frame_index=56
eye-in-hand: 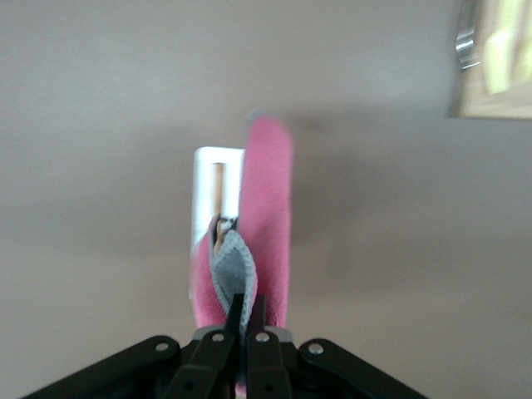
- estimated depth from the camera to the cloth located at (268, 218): 17.7 centimeters.
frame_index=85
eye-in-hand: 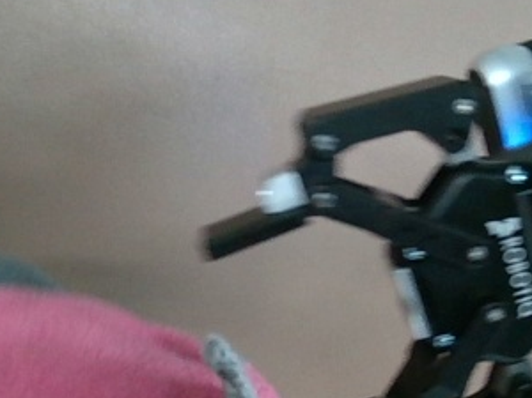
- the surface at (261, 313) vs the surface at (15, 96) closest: The surface at (15, 96).
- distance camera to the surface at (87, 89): 51.2 centimeters.
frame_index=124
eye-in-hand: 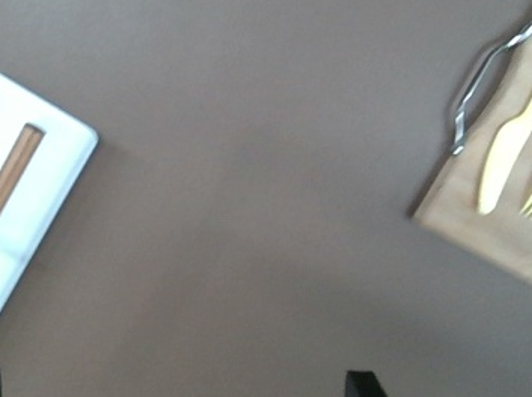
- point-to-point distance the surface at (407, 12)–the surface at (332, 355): 29.5 centimeters.
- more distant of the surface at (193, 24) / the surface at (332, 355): The surface at (332, 355).
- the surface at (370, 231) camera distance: 49.9 centimeters.
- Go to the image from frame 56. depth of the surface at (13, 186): 42.8 centimeters.
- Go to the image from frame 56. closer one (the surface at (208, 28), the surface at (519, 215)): The surface at (208, 28).
